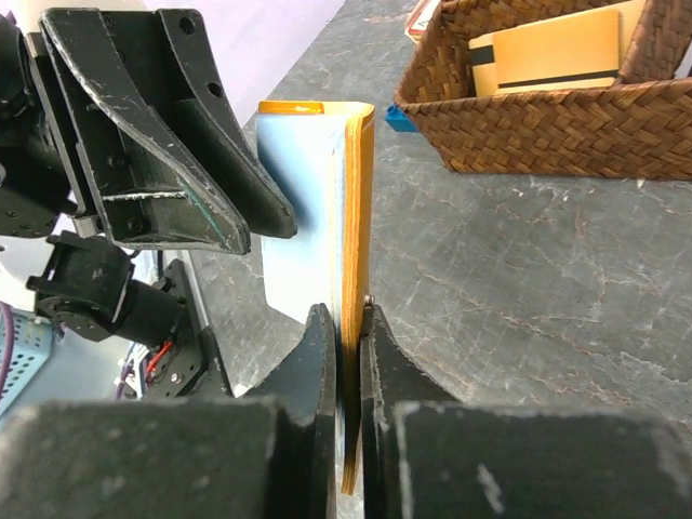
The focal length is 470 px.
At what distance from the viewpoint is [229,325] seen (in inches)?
18.69

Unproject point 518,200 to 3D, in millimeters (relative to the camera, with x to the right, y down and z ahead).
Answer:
(118, -40, 317)

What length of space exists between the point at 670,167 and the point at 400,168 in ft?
0.697

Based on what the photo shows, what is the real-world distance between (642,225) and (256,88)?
61.6 cm

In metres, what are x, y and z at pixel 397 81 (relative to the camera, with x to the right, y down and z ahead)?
(0.052, -0.181, 0.474)

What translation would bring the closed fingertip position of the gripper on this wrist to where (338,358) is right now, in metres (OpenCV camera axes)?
(-0.003, 0.004, -0.051)

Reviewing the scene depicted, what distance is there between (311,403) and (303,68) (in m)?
0.628

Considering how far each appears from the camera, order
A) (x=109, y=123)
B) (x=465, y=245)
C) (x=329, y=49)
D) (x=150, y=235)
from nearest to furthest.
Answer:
(x=109, y=123) → (x=150, y=235) → (x=465, y=245) → (x=329, y=49)

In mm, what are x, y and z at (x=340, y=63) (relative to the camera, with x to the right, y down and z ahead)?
(-7, -240, 572)

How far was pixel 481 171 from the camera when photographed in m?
0.342

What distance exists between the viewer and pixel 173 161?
0.582ft

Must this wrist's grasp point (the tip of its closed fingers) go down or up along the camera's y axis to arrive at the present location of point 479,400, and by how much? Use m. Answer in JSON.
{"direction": "down", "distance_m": 0.066}

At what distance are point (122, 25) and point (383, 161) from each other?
267mm

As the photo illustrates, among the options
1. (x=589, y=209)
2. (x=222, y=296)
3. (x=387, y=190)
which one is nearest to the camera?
(x=589, y=209)

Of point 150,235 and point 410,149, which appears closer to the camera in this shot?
point 150,235

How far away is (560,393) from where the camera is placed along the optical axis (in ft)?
0.807

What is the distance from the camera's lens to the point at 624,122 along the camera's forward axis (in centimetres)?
22.8

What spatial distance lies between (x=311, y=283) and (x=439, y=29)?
0.245 m

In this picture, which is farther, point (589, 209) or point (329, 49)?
point (329, 49)

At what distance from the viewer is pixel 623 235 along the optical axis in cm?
26.0

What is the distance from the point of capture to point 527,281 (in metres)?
0.286

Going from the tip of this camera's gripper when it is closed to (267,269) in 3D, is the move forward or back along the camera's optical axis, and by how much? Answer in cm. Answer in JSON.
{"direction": "forward", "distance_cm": 8.4}

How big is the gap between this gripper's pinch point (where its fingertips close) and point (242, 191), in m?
0.085

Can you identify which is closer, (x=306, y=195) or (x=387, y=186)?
(x=306, y=195)

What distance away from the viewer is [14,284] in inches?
15.93

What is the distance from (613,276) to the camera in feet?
0.833

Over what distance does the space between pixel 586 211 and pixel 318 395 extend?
10.20 inches
